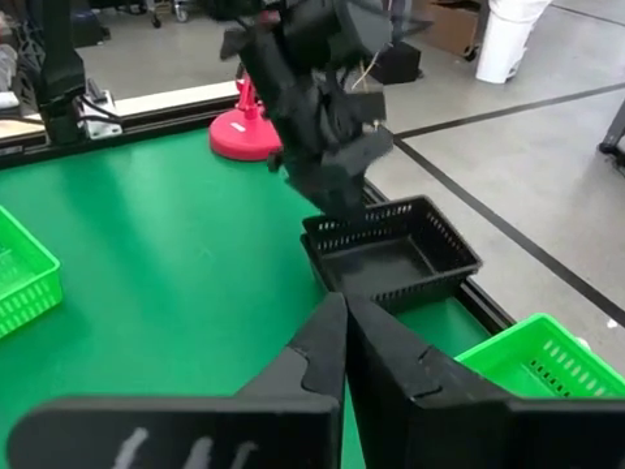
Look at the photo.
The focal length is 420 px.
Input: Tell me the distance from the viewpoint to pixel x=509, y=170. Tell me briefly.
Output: 7.4 feet.
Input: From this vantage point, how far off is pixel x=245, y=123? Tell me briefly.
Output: Looks like 2.3 feet.
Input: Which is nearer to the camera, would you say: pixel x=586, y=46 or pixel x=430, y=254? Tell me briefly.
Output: Pixel x=430, y=254 is closer to the camera.
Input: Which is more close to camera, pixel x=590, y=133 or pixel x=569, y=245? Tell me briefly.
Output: That's pixel x=569, y=245.
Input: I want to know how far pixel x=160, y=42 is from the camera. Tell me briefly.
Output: Somewhere near 11.5 feet.
